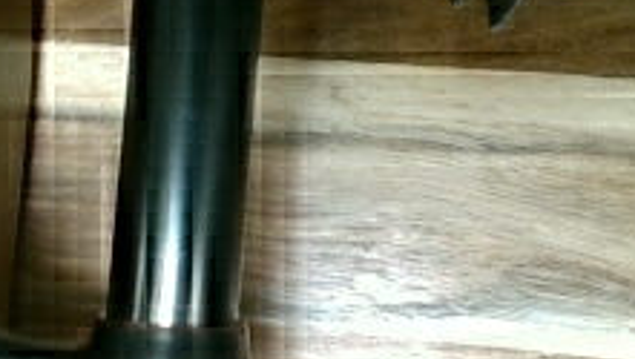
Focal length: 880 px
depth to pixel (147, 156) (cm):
15
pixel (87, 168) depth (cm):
21
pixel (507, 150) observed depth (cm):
20
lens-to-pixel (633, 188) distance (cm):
20
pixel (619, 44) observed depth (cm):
20
